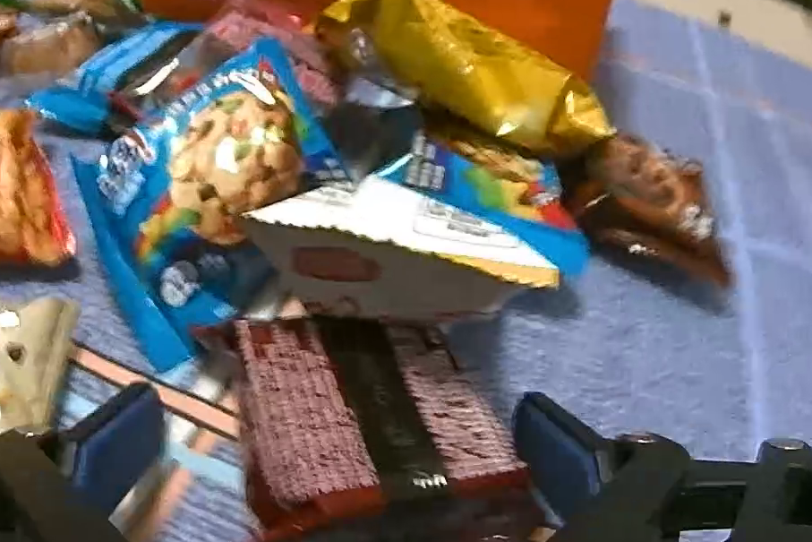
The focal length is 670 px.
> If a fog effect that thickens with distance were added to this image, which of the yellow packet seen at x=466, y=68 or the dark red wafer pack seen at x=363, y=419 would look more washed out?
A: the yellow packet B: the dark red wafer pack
A: the yellow packet
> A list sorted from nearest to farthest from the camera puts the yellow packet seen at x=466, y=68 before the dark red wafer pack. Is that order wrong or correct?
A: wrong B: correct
A: wrong
